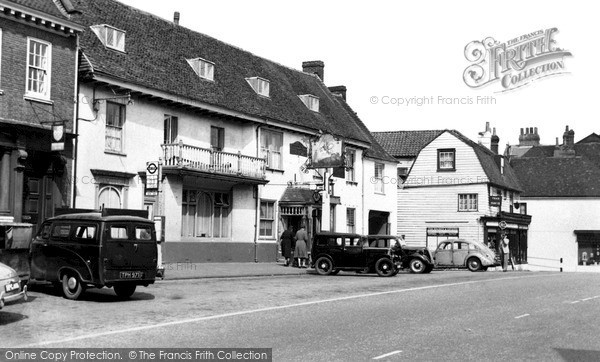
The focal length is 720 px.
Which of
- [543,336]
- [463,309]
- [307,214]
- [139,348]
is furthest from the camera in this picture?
[307,214]

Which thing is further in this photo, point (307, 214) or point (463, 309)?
point (307, 214)

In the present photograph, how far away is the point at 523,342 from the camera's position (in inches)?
432

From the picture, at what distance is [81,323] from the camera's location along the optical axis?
11.9 metres

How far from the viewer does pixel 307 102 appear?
39906 mm

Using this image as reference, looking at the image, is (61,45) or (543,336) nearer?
(543,336)

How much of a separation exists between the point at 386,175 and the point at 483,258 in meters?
11.9

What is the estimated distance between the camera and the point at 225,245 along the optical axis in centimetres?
3159

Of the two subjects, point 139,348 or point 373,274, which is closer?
point 139,348

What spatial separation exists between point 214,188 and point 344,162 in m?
6.24

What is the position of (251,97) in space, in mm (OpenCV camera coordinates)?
(-2300, -3960, 34125)

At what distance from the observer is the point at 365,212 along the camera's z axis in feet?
143

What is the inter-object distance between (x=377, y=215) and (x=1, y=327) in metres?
35.9

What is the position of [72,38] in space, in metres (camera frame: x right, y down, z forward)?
(-7.60, -4.76, 24.05)

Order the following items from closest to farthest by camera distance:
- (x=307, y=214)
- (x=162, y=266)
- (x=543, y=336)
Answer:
(x=543, y=336), (x=162, y=266), (x=307, y=214)

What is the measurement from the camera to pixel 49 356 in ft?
29.2

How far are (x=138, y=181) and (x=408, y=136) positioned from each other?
3529 cm

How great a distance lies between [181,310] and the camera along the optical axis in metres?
14.1

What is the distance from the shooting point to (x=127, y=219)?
1576 centimetres

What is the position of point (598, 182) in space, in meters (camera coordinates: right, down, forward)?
(26.08, 0.13, 62.88)

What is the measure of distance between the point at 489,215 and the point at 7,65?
38.7 m

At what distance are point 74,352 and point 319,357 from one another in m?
3.14

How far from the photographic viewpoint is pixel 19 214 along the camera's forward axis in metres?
21.6
